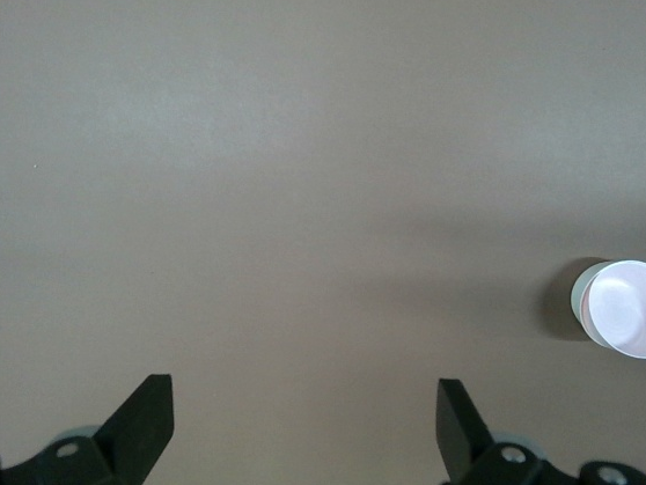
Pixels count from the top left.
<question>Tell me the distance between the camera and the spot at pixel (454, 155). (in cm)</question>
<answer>58.1</answer>
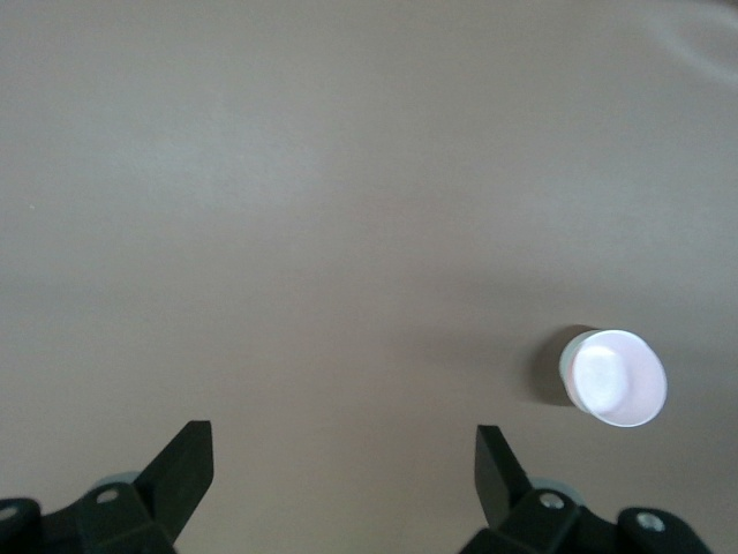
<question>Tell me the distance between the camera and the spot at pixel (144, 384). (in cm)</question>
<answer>61.8</answer>
